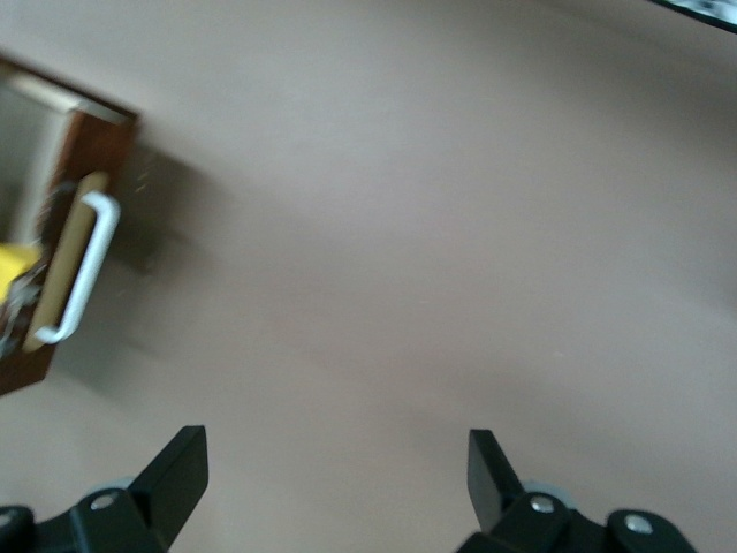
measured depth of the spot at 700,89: 49.2 centimeters.
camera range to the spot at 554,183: 52.5 centimeters.
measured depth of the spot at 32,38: 63.3 centimeters.
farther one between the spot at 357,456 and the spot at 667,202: The spot at 357,456.
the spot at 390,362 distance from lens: 57.4 centimeters.
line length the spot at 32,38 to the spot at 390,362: 68.2 centimeters.
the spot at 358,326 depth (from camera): 57.8 centimeters.
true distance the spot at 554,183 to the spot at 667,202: 12.6 centimeters.
